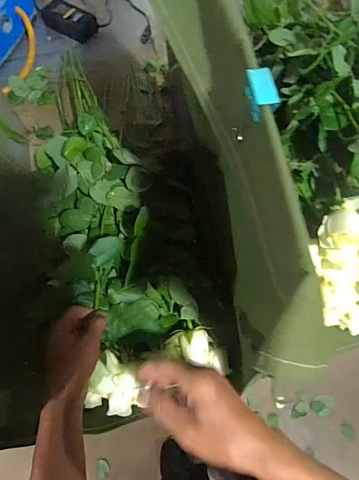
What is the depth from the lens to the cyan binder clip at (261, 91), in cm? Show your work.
Edge pixels: (246, 70), (260, 120)
Physical size parallel to the image plane ≈ 3.8 cm
Size in the image = sqrt((260 - 246)^2 + (120 - 70)^2) = 52 px
Focal length ≈ 360 px
Distance = focal length * physical size / size in the image = 360 * 3.8 / 52 = 26.3 cm
